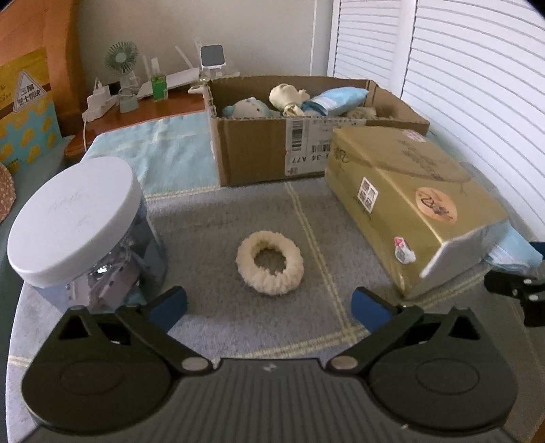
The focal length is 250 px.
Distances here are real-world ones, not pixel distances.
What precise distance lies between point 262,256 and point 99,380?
0.14 m

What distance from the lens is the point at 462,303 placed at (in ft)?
0.46

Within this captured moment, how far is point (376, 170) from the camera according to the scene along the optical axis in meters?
0.15

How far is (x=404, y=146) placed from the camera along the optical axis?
17.0 centimetres

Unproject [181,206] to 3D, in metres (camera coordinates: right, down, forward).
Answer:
(-0.077, -0.019, 0.210)

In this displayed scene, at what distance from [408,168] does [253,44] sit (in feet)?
2.76

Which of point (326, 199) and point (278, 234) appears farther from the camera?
point (326, 199)

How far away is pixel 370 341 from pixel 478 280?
0.16m

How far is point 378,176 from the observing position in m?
0.15

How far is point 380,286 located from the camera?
0.15 metres

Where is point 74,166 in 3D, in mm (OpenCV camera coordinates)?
(-139, -44, 138)

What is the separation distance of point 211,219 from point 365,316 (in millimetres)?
136

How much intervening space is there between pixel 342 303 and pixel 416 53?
0.50 metres

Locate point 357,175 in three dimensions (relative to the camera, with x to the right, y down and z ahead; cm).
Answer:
(6.4, -3.9, 17.5)

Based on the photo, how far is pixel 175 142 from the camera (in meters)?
0.29

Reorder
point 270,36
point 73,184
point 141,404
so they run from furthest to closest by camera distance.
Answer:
point 270,36 > point 73,184 > point 141,404

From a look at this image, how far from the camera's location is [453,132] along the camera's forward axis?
1.084ft

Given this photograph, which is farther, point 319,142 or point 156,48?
point 156,48

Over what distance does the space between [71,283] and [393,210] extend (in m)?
0.18

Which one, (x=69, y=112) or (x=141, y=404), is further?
(x=69, y=112)

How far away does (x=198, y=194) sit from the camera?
221 mm

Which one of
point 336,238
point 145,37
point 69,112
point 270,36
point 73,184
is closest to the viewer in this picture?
point 73,184

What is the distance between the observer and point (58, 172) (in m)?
0.44
